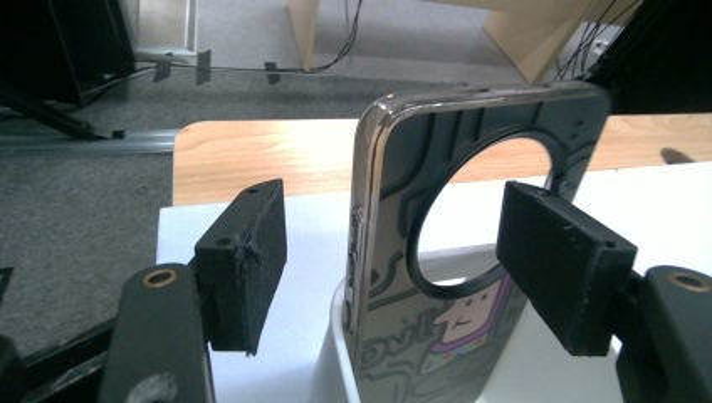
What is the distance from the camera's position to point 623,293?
0.227ft

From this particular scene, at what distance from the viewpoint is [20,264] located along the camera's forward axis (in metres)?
0.845

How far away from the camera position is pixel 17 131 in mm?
1048

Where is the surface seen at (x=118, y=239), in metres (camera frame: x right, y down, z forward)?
(-0.609, 0.096, 0.928)

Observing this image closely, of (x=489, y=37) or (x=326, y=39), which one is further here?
(x=489, y=37)

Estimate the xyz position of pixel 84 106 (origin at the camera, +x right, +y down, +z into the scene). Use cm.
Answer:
(-88.8, -31.2, 118.3)

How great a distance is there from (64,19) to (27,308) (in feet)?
2.691

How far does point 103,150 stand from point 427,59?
4.752 feet

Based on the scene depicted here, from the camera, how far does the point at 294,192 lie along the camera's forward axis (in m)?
0.279

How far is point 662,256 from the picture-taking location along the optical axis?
302mm

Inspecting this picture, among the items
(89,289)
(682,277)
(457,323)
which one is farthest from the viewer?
(89,289)

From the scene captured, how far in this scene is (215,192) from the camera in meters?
0.264

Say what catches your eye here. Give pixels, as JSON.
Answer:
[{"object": "phone case", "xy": [437, 277]}]

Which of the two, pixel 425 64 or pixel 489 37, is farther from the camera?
pixel 489 37

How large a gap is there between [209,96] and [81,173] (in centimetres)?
50.3

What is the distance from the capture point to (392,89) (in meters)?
1.600

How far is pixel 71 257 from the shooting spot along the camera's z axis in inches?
34.48

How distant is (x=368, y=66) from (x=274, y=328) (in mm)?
1635
